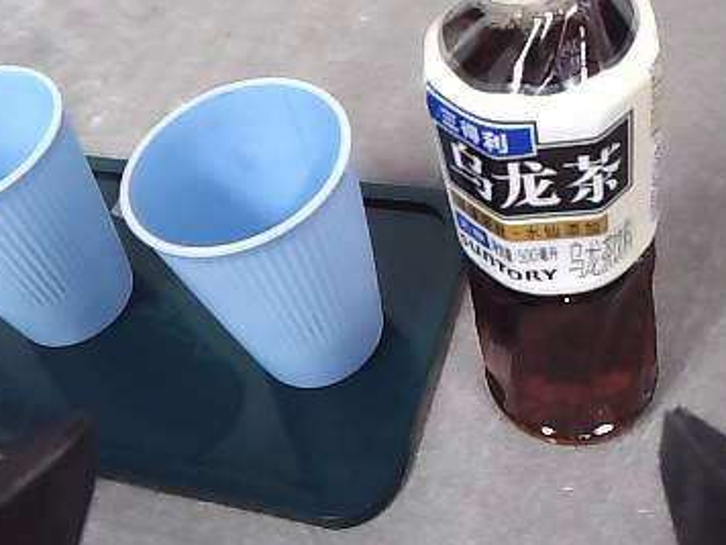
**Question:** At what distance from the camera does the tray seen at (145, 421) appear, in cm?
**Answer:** Looks like 38.9cm.

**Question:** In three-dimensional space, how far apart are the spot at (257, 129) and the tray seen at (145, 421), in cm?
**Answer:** Approximately 13.2cm.

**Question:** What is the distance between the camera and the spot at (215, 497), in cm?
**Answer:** The depth is 36.2cm.

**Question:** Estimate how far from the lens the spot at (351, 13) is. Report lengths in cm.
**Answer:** Around 53.5cm.

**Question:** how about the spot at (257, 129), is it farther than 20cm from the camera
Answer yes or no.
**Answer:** Yes

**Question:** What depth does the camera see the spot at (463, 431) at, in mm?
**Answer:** Around 360mm.

